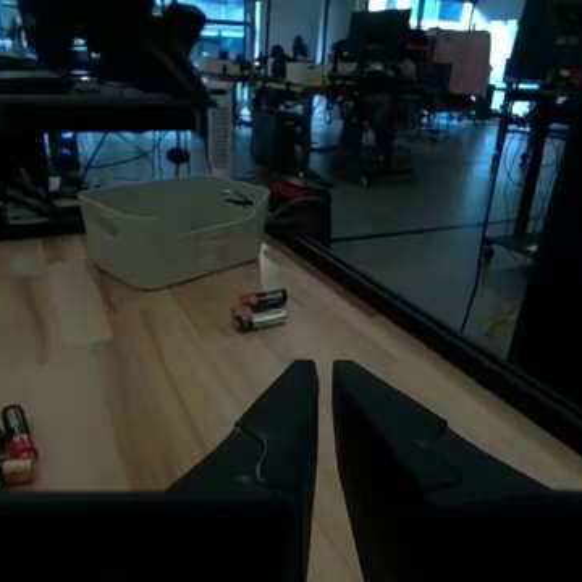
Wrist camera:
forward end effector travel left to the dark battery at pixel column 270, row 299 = 38 centimetres
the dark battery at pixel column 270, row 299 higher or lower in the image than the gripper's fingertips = Higher
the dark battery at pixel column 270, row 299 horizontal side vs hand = Left
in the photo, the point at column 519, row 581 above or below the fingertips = Below
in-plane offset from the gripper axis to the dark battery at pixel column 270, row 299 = Left: 1 centimetre / down: 13 centimetres
